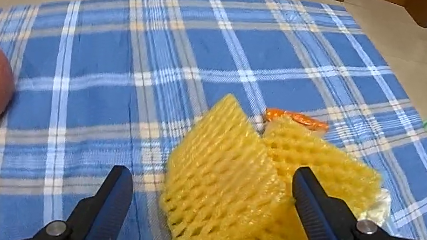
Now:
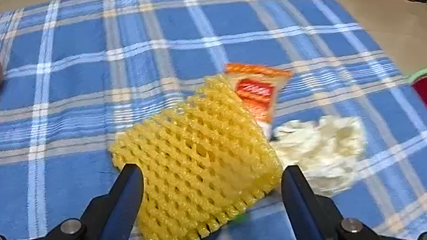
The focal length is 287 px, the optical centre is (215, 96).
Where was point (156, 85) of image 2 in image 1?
[188, 124]
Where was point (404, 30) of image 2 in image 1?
[413, 56]
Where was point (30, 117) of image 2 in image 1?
[46, 142]
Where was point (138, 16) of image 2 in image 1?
[168, 34]
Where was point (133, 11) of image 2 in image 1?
[163, 28]
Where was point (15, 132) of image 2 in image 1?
[27, 158]
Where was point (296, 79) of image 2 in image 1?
[329, 128]
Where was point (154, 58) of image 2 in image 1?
[187, 90]
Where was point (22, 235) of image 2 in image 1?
out of view
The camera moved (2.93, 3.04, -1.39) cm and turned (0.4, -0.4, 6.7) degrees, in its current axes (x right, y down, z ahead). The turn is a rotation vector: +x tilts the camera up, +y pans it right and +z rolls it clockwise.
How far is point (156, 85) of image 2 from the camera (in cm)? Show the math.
Same point in image 1: (188, 124)
Lens distortion: small
Without the rotation = (188, 124) rotated by (-0.4, 0.4, -6.7) degrees = (194, 129)
Shift in y = 129 - 85 = 44 px
Pixels from centre = 129 - 96 = 33 px
Depth = (focal length × move down - pixels from centre × move ahead) / shift = (287 × 3.04 - 33 × (-1.39)) / 44 = (872.48 - (-45.87)) / 44 = 918.35 / 44 = 20.9 cm
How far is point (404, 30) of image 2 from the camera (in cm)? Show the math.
Same point in image 1: (413, 56)
Lens distortion: too large to triangulate
Estimated depth ≈ 147.1 cm
